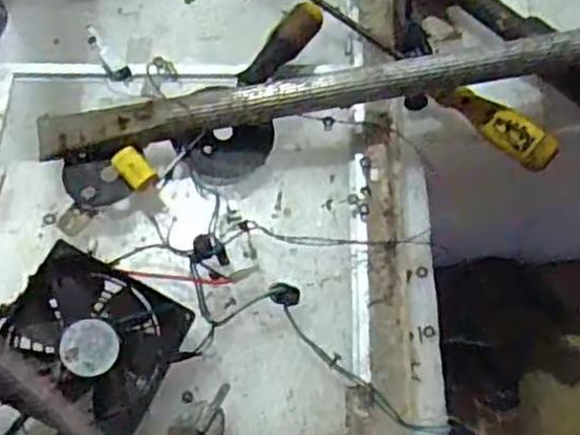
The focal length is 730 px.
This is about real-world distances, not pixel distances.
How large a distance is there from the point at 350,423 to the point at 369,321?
6.6 cm

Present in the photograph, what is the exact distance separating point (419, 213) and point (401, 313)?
0.085 meters

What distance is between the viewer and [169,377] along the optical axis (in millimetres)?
455

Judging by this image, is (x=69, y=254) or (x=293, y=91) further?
(x=293, y=91)

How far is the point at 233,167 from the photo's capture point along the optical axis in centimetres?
51.1

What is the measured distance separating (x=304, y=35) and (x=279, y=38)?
0.061 feet

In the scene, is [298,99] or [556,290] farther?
[556,290]

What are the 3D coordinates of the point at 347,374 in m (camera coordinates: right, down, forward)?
(0.036, 0.098, 0.452)

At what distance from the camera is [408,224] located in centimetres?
51.3

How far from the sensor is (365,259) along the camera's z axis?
1.590ft

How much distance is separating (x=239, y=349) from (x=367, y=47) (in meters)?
0.248

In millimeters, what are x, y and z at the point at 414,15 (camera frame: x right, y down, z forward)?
(99, -160, 571)

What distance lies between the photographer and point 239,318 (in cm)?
47.2

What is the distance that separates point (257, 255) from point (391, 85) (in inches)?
5.77

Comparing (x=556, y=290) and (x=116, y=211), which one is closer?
(x=116, y=211)

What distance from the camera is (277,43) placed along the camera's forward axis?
53.2cm

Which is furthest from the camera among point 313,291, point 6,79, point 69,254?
point 6,79

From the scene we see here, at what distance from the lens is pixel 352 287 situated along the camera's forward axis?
0.479 meters

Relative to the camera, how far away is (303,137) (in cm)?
52.3

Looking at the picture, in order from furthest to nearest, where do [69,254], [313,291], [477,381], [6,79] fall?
1. [477,381]
2. [6,79]
3. [313,291]
4. [69,254]

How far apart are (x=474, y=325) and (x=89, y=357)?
0.445 metres

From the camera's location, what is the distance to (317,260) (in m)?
0.485

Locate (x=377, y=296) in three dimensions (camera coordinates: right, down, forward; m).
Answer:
(0.057, 0.052, 0.473)
